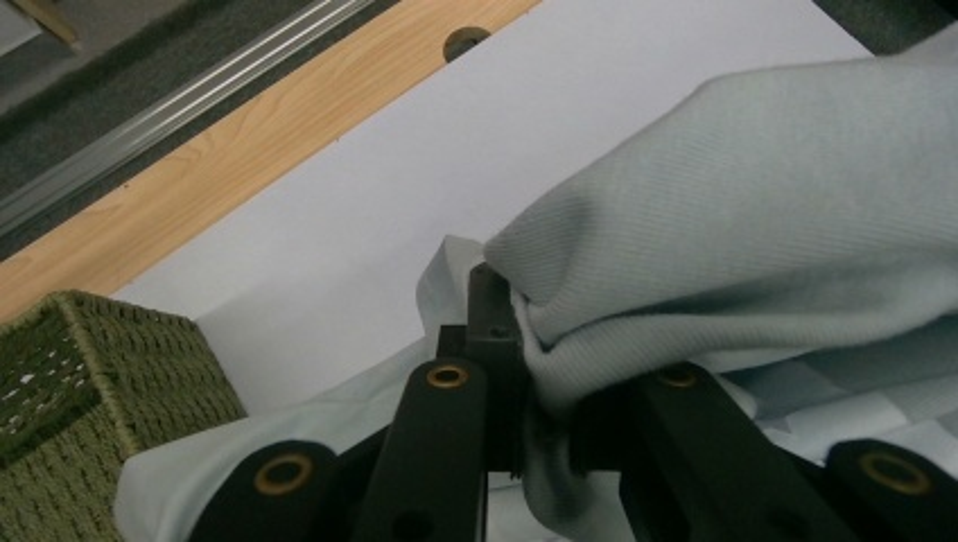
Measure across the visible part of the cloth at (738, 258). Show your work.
Real size ≈ 4.3 cm
Opposite edges: (650, 127), (801, 352)
Size in pixels = √((801 - 650)² + (352 - 127)²) = 271 px
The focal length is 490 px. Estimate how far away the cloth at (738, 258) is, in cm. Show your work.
Distance = focal length · real size / size in pixels = 490 · 4.3 / 271 = 7.8 cm
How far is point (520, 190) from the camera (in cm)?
39.0
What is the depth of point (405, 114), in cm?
41.1
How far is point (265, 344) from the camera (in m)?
0.37
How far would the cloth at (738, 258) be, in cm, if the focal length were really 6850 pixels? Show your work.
Distance = focal length · real size / size in pixels = 6850 · 4.3 / 271 = 108.7 cm
